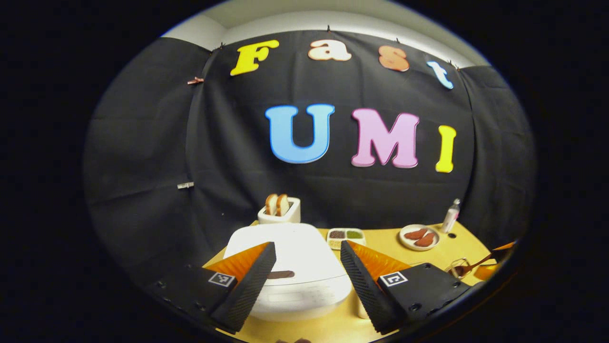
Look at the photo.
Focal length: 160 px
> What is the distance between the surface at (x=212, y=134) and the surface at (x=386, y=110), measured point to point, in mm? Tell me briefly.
About 888 mm, straight-line.
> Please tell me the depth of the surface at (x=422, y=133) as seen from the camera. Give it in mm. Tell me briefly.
It's 548 mm away.
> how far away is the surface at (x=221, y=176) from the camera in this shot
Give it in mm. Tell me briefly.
Estimated at 729 mm.
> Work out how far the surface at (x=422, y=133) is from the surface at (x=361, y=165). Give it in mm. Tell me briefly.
Around 376 mm, point to point.
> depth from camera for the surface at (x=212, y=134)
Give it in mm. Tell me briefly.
687 mm, roughly.
